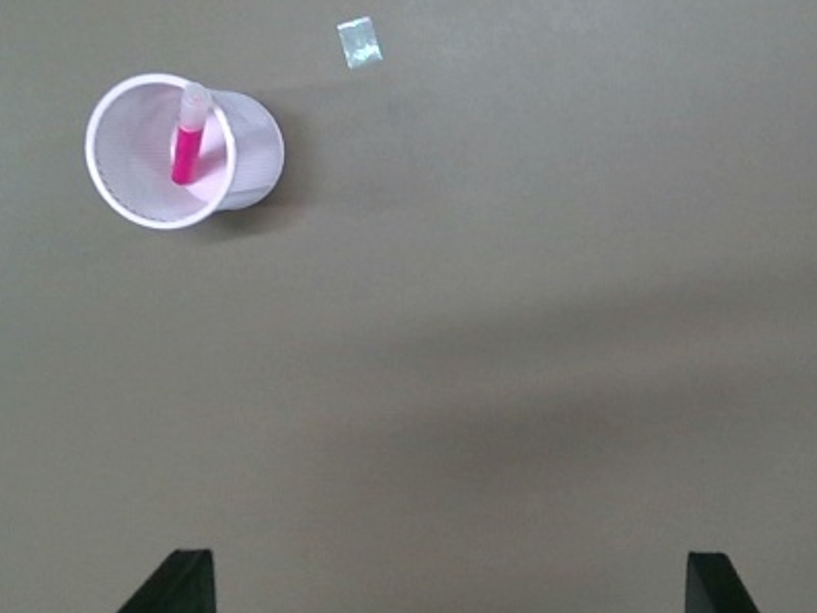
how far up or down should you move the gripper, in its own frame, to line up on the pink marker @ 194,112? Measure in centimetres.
12.4 cm up
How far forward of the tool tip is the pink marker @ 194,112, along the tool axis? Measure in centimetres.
30.1 cm
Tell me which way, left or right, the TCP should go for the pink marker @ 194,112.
Left
